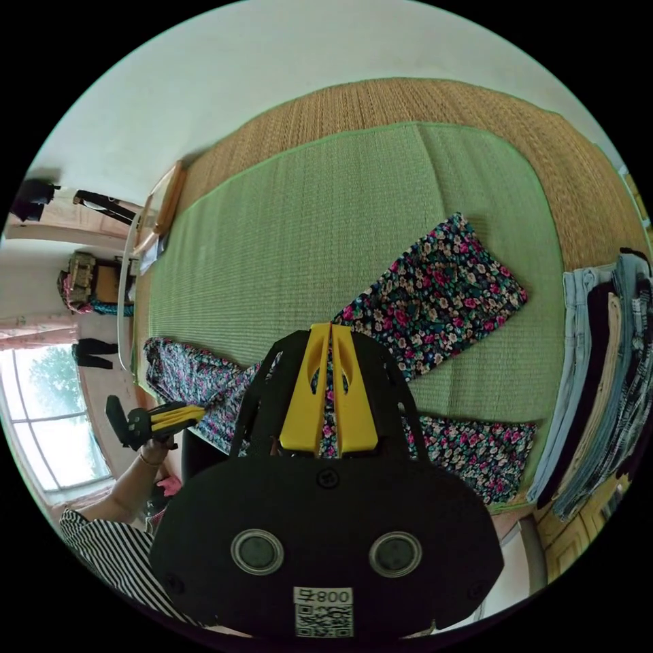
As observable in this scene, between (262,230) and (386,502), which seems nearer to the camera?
(386,502)

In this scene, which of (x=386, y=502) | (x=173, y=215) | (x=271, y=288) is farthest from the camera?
(x=173, y=215)

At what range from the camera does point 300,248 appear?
242 millimetres

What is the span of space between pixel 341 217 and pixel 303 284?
0.334ft

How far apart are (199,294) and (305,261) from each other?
24.9cm

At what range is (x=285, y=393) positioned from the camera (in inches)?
2.91

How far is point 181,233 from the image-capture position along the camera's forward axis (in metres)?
0.379

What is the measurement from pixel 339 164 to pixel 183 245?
41.2 centimetres

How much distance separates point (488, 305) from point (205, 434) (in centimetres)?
53.0

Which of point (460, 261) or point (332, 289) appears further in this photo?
point (332, 289)

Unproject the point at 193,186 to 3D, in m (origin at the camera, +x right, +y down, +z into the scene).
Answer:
(-0.390, -0.425, 0.371)

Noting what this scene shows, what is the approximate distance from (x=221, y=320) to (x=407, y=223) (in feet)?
1.049

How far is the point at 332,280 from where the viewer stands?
22.7 cm

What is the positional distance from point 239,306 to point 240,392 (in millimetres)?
138

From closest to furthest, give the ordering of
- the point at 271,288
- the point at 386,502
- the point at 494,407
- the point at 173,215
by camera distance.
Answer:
the point at 386,502
the point at 494,407
the point at 271,288
the point at 173,215

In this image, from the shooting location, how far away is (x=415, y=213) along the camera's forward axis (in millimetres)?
187

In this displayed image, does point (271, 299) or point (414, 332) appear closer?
point (414, 332)

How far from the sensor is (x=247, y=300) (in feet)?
0.918

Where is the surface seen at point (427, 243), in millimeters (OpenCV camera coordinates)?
(104, -94, 172)

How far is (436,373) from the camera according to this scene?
0.184 m

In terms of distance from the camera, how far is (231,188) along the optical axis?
0.987 feet

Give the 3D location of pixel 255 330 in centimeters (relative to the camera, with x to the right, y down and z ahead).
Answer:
(-10.9, -0.4, 27.4)

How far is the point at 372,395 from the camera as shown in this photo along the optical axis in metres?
0.074
